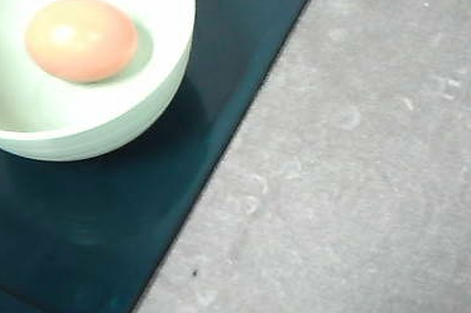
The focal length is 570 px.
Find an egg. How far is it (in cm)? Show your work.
Position in the image: (81, 38)
Edge pixels: (25, 40), (137, 40)
Size in pixels = 137 - 25 = 112 px
Actual size ~ 5.8 cm
Distance from the camera = focal length * actual size / size in pixels = 570 * 5.8 / 112 = 29.5 cm
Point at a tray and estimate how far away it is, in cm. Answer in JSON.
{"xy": [56, 246], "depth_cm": 28.7}
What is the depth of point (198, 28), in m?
0.336
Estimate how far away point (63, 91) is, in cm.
31.7
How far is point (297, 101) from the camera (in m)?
0.311
